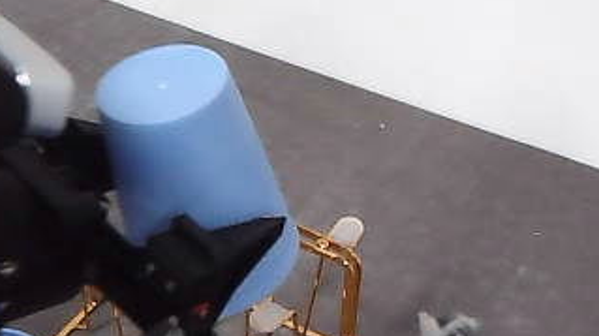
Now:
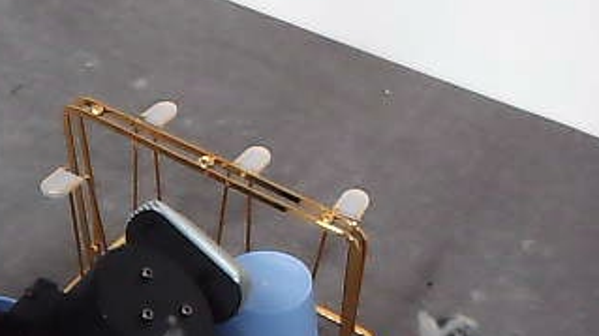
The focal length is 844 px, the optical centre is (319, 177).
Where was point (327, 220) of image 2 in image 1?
[322, 246]
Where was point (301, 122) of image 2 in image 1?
[298, 157]
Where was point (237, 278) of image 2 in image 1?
moved
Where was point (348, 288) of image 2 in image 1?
[345, 314]
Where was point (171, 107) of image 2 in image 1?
hidden
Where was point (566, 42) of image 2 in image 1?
[554, 73]
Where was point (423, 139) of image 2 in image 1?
[418, 171]
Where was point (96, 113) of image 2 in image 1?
hidden
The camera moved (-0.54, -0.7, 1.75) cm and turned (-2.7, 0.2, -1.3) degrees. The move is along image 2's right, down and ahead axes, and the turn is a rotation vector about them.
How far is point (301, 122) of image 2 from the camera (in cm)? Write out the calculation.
In image 1: (298, 157)
Lens distortion: small
With the camera's turn undone = (298, 157) rotated by (2.7, -0.2, 1.3) degrees = (296, 117)
Parallax in x = 296 - 301 = -5 px, too small to triangulate
Depth ~ 84.3 cm
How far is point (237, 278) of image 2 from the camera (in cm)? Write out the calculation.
In image 1: it moved, so can't triangulate
Depth ~ 42.5 cm
